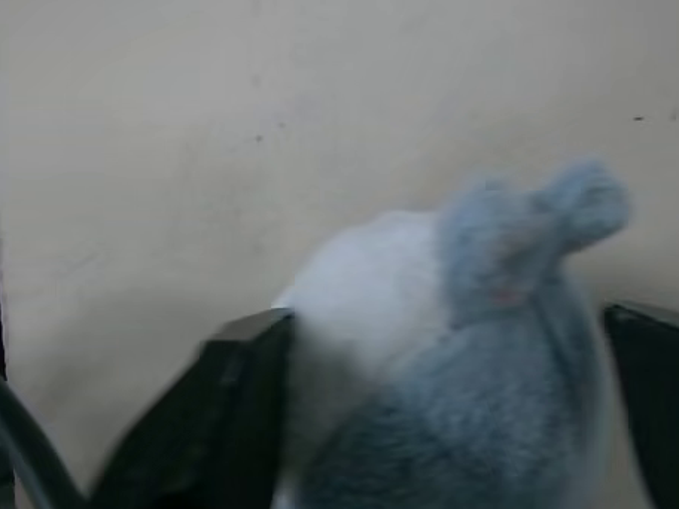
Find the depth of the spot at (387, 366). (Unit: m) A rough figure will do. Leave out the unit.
0.09
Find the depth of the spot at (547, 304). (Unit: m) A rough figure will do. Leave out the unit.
0.09
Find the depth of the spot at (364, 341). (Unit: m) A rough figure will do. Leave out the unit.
0.09
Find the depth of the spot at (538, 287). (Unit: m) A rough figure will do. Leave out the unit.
0.09
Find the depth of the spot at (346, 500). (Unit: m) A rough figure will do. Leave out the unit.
0.09
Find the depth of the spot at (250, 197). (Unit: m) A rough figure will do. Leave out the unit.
0.19
